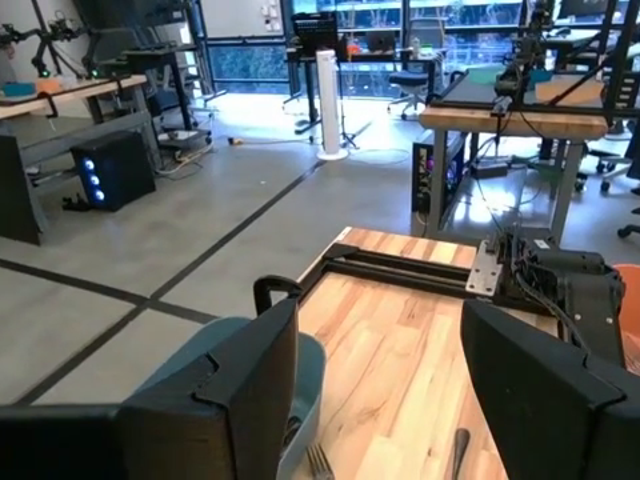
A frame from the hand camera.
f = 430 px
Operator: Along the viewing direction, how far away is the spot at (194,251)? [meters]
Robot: 2.59 m
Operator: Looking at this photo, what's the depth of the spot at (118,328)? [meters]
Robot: 2.04 m
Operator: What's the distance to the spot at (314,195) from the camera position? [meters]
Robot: 3.12 m
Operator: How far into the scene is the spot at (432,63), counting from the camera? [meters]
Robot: 3.85 m
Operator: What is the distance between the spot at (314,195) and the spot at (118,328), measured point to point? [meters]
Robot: 1.59 m
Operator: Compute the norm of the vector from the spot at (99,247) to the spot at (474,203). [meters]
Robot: 2.33 m
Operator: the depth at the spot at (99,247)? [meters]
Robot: 2.71 m
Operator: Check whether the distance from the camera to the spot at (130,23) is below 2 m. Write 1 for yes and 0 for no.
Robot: 0
